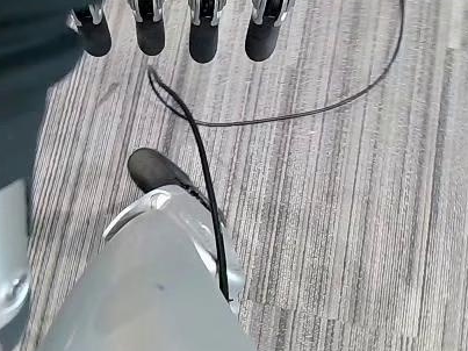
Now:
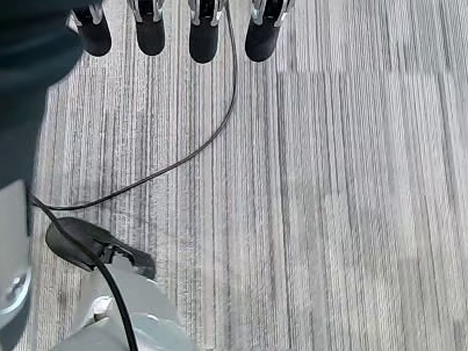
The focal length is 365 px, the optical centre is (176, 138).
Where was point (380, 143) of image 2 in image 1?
out of view
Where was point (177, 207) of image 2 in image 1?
[315, 169]
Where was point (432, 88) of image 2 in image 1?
out of view
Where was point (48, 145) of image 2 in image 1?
[187, 79]
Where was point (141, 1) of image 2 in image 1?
on the gripper
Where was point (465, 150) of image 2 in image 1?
out of view
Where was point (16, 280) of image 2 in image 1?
on the gripper
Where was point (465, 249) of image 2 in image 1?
out of view
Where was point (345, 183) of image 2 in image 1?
out of view
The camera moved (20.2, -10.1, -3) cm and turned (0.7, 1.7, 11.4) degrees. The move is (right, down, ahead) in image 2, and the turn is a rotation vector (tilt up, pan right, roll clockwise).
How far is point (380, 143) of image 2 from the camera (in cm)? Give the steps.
In image 1: out of view, so can't triangulate
Estimated depth ≈ 59.1 cm
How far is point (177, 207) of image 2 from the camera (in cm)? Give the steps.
In image 1: (315, 169)
Lens distortion: small
With the camera's turn undone = (315, 169) rotated by (-0.7, -1.7, -11.4) degrees = (307, 146)
Disparity in x = 307 − 177 = 130 px
Pixels from centre = 307 − 176 = 131 px
Depth = (focal length × move right − pixels from centre × move ahead) / disparity = (365 × 20.2 − 131 × (-3)) / 130 = (7373 − (-393)) / 130 = 7766 / 130 = 59.7 cm
